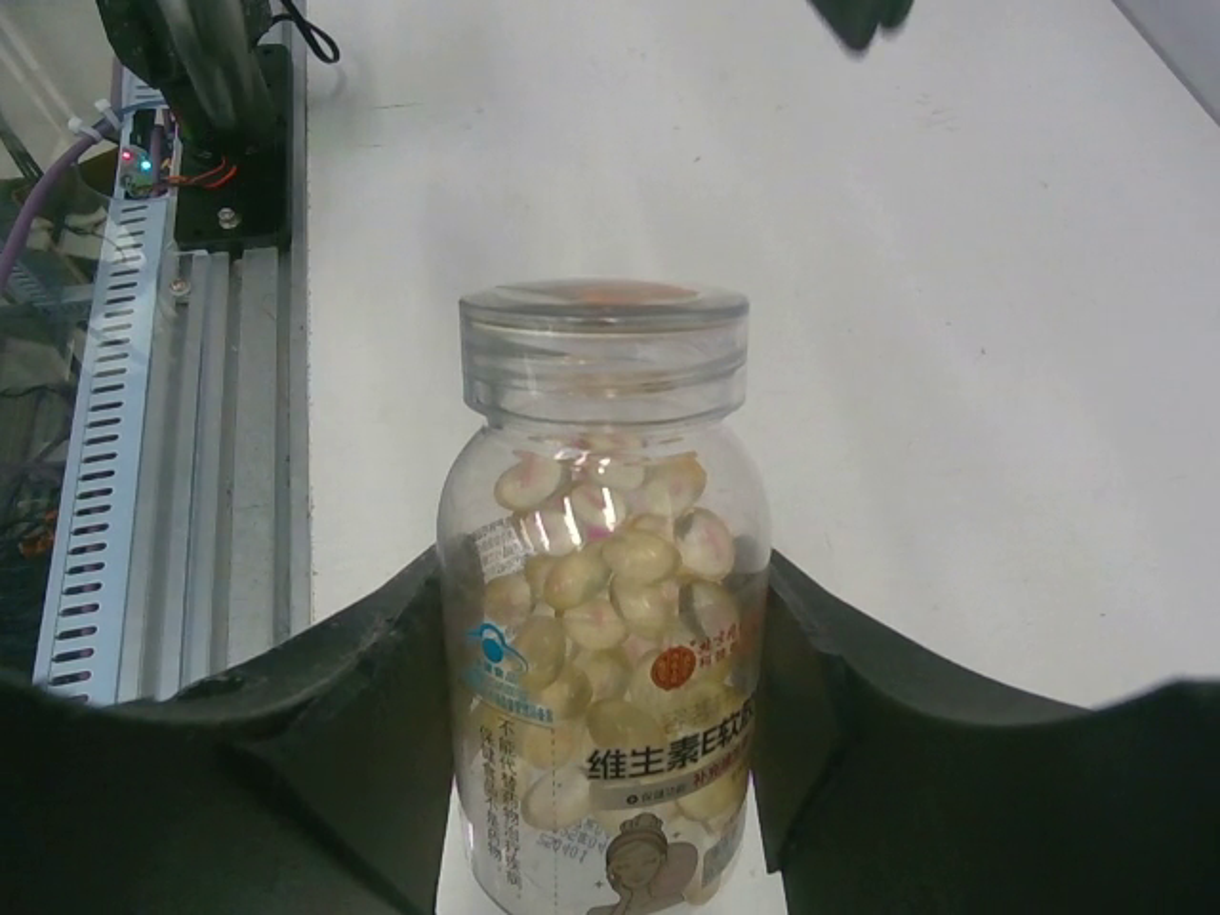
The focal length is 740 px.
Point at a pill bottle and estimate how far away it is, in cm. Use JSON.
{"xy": [603, 538], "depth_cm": 9.0}
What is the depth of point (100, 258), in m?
0.468
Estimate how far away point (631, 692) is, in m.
0.095
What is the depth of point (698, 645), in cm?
9.6
